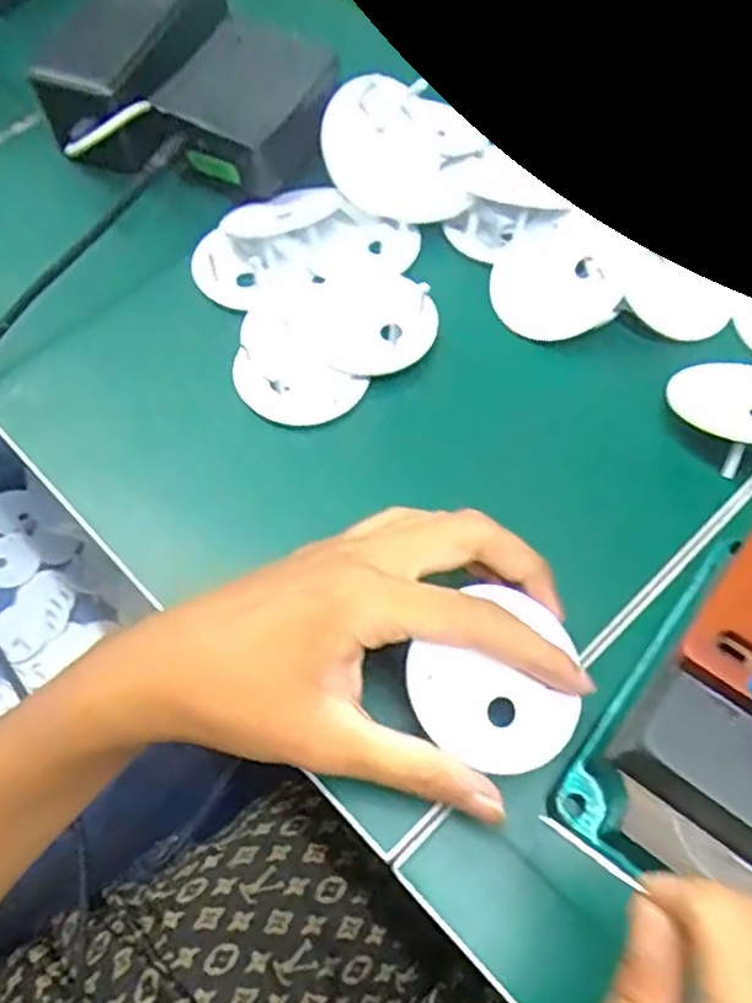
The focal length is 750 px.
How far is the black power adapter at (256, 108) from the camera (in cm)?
38.7
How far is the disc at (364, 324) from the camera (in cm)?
35.7
